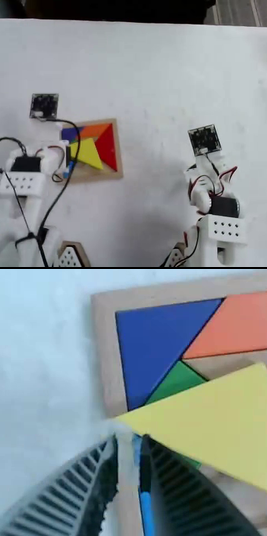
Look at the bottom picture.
Depth of the square wooden tray at (218, 276) from the viewer? I need it in inches. Maybe 5.9 inches.
Depth of pixel (158, 425) from the viewer? I need it in inches. Maybe 5.6 inches.
Depth of pixel (124, 293) from the viewer? I need it in inches. Maybe 5.7 inches.
